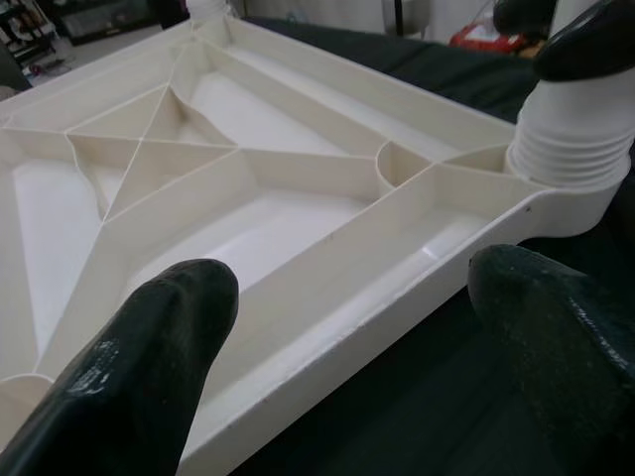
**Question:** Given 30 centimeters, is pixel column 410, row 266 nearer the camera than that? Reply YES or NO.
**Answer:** YES

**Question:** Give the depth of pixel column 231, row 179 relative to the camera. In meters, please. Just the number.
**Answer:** 0.236

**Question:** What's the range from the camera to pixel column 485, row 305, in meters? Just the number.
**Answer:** 0.093

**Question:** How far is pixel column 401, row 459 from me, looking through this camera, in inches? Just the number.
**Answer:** 5.6

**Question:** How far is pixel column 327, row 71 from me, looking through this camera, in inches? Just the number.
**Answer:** 12.7

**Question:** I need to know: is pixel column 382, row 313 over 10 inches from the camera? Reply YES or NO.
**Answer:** NO

